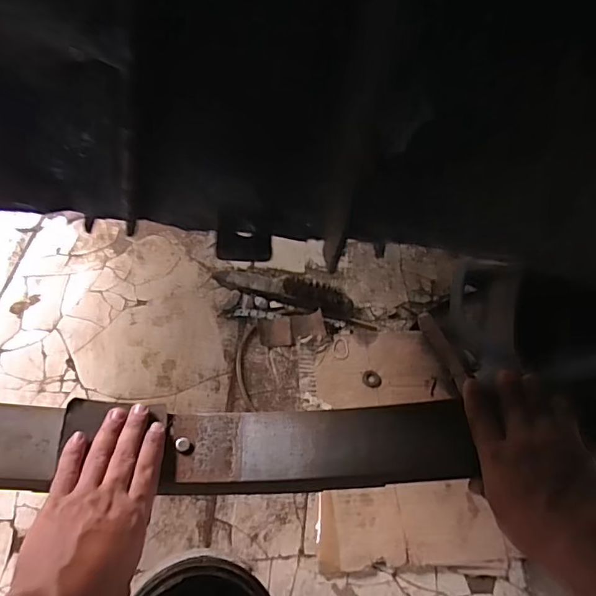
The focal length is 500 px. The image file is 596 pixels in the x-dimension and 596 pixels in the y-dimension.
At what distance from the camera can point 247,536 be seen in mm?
634

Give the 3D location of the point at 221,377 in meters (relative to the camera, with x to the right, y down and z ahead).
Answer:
(-0.118, 0.121, 0.762)

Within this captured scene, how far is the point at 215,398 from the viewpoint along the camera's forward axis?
739 millimetres

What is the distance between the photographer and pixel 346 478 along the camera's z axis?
43.2 centimetres

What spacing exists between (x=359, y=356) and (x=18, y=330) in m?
0.54

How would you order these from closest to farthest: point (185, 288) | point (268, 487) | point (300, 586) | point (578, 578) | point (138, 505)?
point (578, 578)
point (138, 505)
point (268, 487)
point (300, 586)
point (185, 288)

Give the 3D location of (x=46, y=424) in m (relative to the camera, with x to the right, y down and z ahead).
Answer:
(-0.215, 0.108, 0.425)

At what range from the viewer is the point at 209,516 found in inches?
25.47

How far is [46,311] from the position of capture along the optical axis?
80.9cm

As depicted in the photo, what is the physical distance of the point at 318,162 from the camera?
2.907 ft

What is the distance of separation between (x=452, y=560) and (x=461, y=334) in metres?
0.33

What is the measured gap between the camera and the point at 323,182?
900mm

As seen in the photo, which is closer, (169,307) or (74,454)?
(74,454)

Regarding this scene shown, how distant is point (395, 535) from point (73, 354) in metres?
0.54

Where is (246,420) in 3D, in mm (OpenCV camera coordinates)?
(-48, 113, 458)

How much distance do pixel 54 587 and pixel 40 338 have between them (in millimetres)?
553

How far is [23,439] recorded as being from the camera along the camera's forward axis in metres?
0.42

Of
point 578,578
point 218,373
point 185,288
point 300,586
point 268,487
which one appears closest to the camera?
point 578,578

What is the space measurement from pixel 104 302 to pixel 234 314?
220 mm

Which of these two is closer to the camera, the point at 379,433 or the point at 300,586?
the point at 379,433

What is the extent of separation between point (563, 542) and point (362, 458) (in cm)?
17.1

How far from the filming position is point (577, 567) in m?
0.29

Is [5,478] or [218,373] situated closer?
[5,478]
